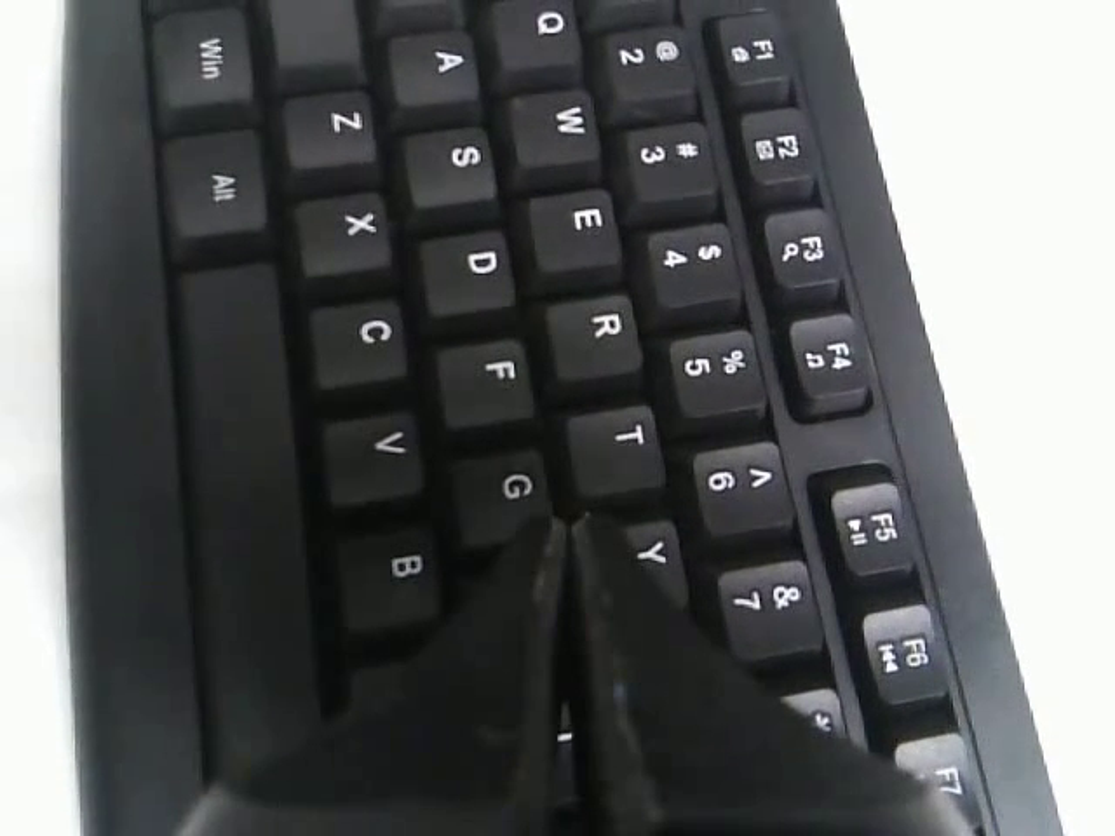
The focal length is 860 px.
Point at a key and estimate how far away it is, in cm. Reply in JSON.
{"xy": [199, 51], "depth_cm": 14.9}
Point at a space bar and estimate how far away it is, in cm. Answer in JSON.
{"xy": [262, 706], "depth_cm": 12.7}
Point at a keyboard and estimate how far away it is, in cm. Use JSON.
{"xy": [431, 274], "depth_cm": 14.2}
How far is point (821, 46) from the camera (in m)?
0.159
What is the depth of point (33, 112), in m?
0.163
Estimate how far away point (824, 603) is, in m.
0.136
